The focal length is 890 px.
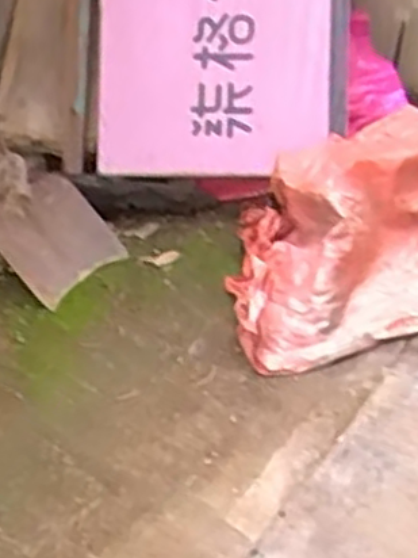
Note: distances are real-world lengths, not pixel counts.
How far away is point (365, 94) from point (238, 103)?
33.9 centimetres

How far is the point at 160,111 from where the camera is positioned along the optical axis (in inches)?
73.51

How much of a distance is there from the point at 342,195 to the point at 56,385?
0.607 metres

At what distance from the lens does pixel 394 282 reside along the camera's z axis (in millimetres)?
1675

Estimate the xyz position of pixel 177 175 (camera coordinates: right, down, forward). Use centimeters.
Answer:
(-6.3, -21.5, 187.8)

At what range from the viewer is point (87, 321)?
1.669 metres

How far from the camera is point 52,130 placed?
1.932 m

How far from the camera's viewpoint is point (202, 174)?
1.863m

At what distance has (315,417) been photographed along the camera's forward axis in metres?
1.438

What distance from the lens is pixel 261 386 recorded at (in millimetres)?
1506

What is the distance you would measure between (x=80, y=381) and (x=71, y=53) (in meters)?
0.744

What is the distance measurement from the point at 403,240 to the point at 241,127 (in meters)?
0.409

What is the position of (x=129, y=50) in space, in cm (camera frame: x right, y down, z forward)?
(-16.2, -46.7, 186.7)

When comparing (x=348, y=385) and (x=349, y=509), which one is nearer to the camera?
(x=349, y=509)

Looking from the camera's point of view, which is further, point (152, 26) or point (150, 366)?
point (152, 26)

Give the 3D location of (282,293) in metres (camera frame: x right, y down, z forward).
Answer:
(0.133, 0.026, 1.618)

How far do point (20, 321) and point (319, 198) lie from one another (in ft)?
1.964

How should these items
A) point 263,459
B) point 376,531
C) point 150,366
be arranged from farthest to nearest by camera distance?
point 150,366, point 263,459, point 376,531

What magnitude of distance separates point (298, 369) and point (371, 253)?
0.317 m

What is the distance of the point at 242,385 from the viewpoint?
151.2 centimetres

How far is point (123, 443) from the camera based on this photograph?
1.435 m

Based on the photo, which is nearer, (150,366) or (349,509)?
(349,509)

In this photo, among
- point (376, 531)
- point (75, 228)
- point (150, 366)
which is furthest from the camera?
point (75, 228)
